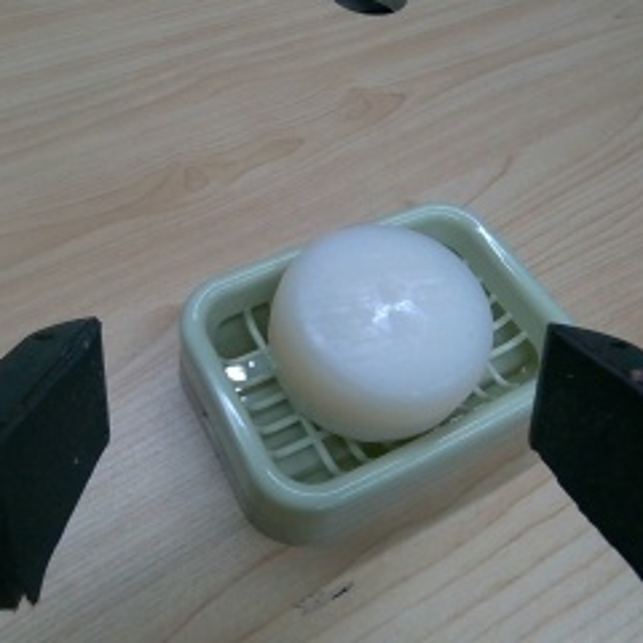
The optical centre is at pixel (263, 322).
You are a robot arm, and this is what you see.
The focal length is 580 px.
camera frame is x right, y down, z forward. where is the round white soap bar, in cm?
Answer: (3.3, 0.2, 16.3)
